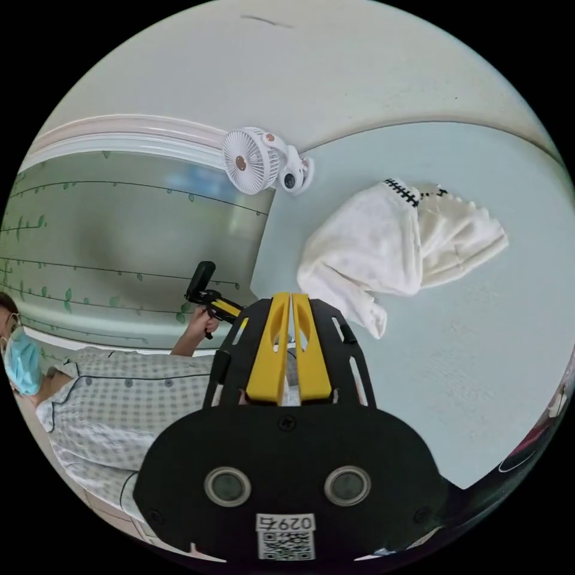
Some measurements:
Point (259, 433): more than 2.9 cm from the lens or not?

yes

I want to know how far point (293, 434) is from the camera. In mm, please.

41 mm

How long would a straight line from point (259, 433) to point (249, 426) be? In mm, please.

4 mm

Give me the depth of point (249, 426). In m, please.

0.043 m

